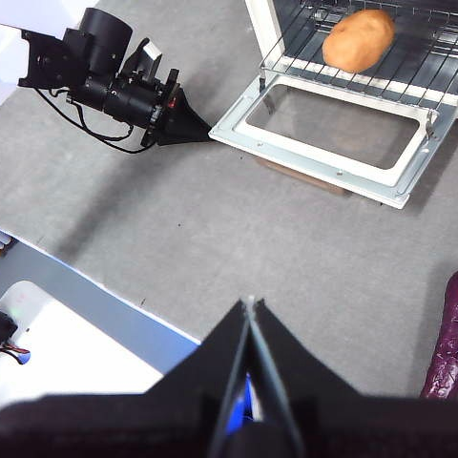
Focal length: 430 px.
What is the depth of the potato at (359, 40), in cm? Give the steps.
True size ≈ 6.5 cm
Edge pixels: (340, 21), (377, 59)
Apparent size = √((377 - 340)² + (59 - 21)²) = 53 px
Distance = focal length × true size / apparent size = 430 × 6.5 / 53 = 52.7 cm
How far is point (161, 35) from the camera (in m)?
0.840
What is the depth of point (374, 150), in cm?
58.8
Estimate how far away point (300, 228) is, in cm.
55.6
